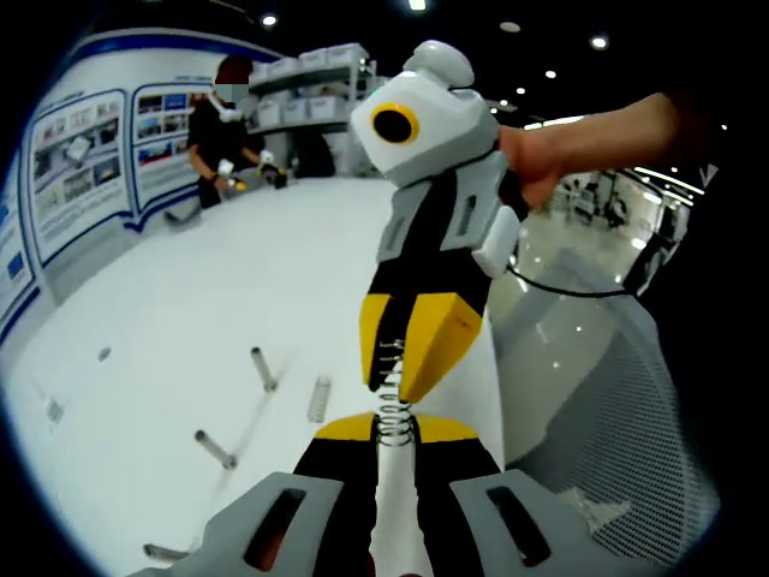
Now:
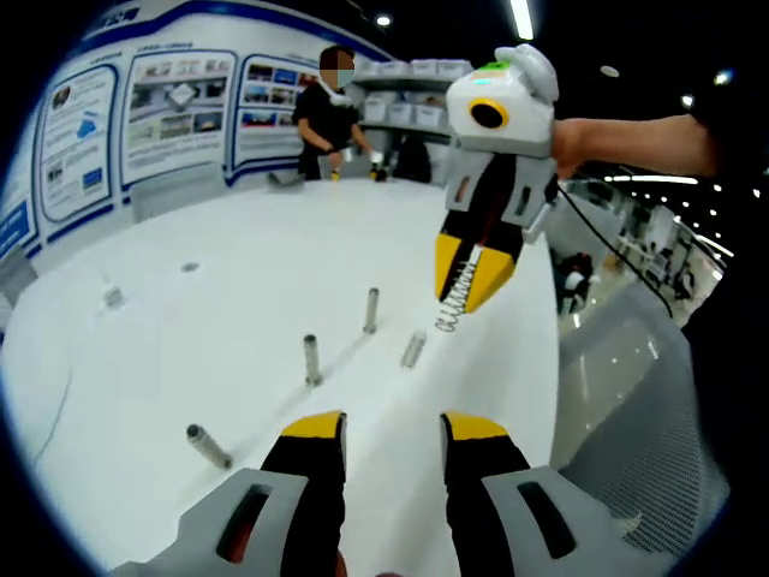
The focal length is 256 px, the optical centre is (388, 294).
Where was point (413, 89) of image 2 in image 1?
[307, 83]
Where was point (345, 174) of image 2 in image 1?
[246, 189]
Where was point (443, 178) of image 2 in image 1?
[347, 168]
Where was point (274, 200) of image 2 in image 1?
[176, 242]
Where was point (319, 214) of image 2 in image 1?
[215, 248]
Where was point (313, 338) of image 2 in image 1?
[202, 433]
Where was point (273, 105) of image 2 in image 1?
[167, 134]
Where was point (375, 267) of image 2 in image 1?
[271, 300]
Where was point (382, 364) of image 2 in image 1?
[291, 426]
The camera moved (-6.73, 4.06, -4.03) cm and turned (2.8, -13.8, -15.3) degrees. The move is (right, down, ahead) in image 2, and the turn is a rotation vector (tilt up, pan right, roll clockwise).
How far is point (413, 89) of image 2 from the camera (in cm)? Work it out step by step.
Same point in image 1: (307, 83)
Lens distortion: too large to triangulate
Estimated depth ~ 210.7 cm
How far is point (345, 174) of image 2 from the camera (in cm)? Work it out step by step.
Same point in image 1: (246, 189)
Lens distortion: too large to triangulate
Estimated depth ~ 150.7 cm
